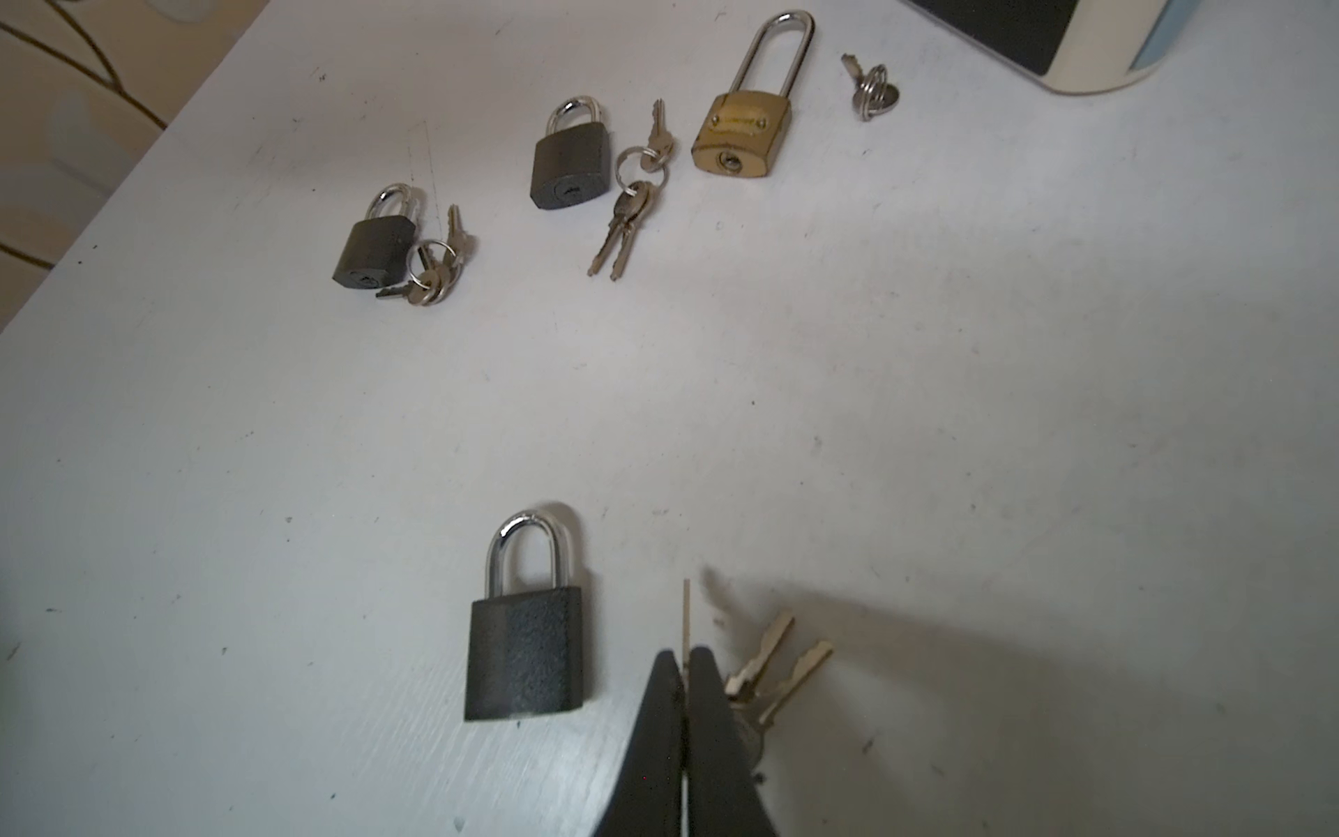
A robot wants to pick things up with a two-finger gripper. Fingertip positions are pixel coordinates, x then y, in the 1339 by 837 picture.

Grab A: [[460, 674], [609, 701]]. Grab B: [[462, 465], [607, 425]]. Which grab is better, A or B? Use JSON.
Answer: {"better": "A", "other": "misses"}

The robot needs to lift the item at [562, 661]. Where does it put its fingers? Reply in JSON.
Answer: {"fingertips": [[455, 618], [619, 589]]}

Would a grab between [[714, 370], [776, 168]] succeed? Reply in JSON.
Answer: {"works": false, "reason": "finger_hits_object"}

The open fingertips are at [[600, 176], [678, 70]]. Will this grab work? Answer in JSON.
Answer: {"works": false, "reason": "misses"}

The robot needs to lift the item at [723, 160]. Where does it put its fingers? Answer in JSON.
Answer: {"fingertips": [[683, 138], [812, 146]]}

